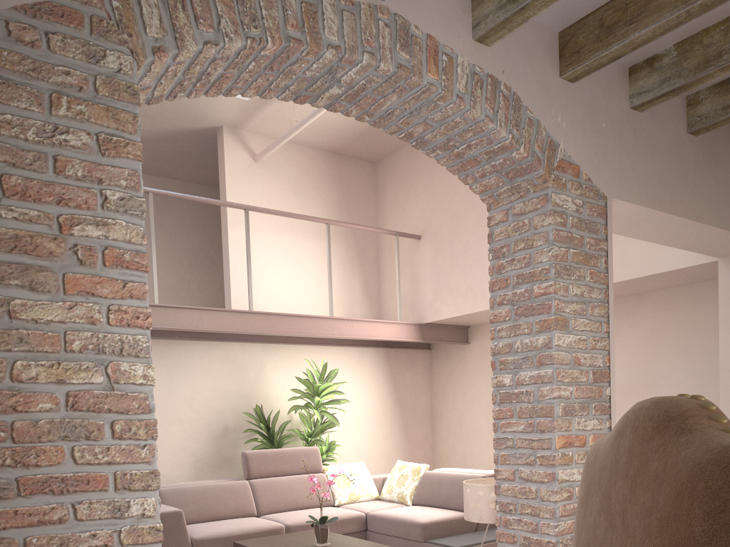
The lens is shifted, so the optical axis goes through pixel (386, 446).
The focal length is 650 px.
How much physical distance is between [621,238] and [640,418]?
194 inches

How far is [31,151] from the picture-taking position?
167 cm

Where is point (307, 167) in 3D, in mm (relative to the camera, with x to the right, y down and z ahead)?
(-887, -3124, 7230)

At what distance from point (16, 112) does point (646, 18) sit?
2.32 metres

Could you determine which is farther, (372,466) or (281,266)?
(372,466)

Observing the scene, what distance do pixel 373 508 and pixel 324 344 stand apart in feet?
7.54

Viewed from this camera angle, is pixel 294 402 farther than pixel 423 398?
No

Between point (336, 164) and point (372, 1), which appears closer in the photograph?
point (372, 1)

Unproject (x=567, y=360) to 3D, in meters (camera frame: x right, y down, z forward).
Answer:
(0.83, -0.39, 2.96)

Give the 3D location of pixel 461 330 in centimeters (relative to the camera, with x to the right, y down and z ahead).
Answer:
(87, -136, 756)

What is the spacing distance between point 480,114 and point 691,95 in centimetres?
164

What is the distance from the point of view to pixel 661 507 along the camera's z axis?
2.20 feet

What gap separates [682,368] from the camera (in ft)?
18.2

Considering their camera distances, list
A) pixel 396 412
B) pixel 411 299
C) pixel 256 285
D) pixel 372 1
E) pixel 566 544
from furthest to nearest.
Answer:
pixel 396 412
pixel 411 299
pixel 256 285
pixel 566 544
pixel 372 1

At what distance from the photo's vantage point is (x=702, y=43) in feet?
9.52

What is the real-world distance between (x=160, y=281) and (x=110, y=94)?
6619 millimetres

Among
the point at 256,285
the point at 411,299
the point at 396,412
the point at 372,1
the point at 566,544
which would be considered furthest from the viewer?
the point at 396,412

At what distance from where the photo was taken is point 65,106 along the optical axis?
1.71m

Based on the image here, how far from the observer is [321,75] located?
2.36 m

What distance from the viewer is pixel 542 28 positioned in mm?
2817

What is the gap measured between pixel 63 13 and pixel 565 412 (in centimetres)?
231

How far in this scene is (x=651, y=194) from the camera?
333 centimetres

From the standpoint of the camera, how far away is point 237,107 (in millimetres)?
6275
